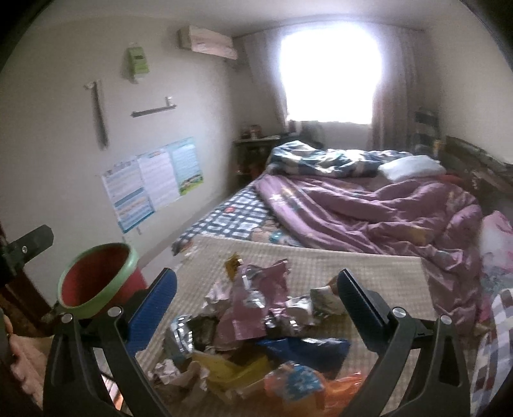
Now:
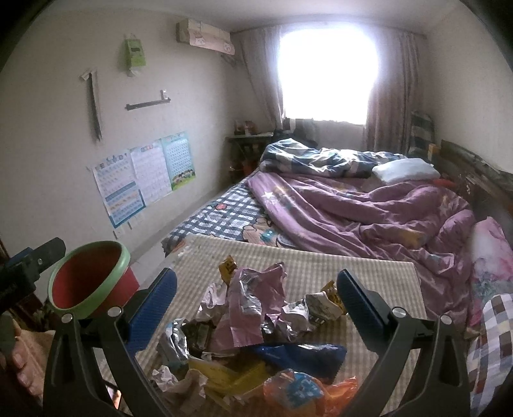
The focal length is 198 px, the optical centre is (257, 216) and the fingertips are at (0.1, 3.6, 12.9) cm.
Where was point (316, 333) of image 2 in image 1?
[320, 327]
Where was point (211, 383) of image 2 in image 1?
[213, 376]
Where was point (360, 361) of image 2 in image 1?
[365, 356]
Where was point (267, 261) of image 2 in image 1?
[273, 259]
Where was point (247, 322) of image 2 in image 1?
[249, 315]
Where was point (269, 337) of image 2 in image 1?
[272, 331]
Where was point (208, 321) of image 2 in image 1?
[213, 316]
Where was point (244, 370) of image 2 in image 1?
[247, 364]
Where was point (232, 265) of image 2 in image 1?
[237, 262]
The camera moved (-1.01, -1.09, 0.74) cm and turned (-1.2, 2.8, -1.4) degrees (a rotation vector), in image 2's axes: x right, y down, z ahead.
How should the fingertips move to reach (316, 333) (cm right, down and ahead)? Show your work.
Match in image 1: (320, 327)
Lens distortion: too large to triangulate
Depth: about 23.9 cm
Right of the camera: about 8.6 cm
Down from the camera: about 16.8 cm
From the fingertips = (right, down, depth) - fingertips = (8.6, 16.8, 23.9) - (0.1, 3.6, 12.9) = (8.5, 13.2, 11.0) cm
Between the fingers? no
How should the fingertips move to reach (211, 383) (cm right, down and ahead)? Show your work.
Match in image 1: (213, 376)
Lens distortion: too large to triangulate
Depth: about 15.2 cm
Right of the camera: about -4.9 cm
Down from the camera: about 18.1 cm
From the fingertips = (right, down, depth) - fingertips = (-4.9, 18.1, 15.2) - (0.1, 3.6, 12.9) = (-5.0, 14.5, 2.3) cm
Between the fingers? no
